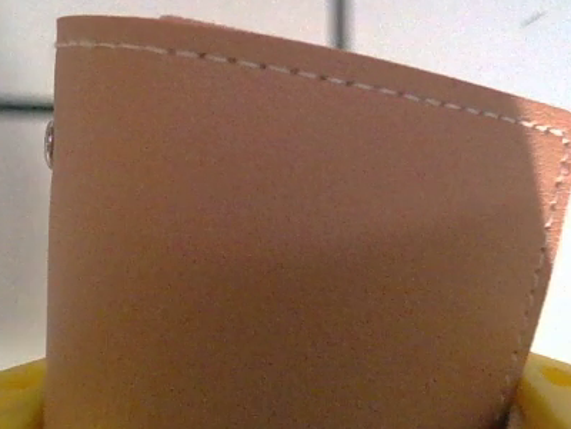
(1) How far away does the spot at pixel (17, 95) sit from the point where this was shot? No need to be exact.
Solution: About 12 cm
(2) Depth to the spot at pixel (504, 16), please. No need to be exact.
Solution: About 16 cm
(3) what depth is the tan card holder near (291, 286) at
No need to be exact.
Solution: About 6 cm
